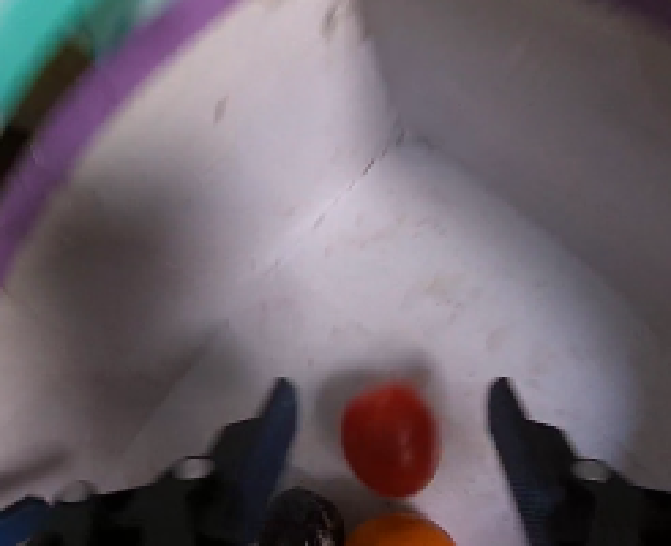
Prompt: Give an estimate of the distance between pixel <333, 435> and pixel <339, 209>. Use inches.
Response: 3.7

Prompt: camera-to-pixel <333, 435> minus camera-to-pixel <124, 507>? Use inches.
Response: 3.5

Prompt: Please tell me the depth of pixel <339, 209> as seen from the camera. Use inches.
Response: 7.1

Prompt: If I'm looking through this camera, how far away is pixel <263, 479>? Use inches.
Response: 3.3

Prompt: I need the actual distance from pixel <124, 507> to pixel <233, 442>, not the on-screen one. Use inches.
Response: 1.2

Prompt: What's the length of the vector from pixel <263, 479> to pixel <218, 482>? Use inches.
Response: 0.5

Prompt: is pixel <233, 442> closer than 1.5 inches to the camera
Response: Nope

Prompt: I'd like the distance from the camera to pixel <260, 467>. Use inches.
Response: 3.3

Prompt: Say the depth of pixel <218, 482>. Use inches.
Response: 2.9

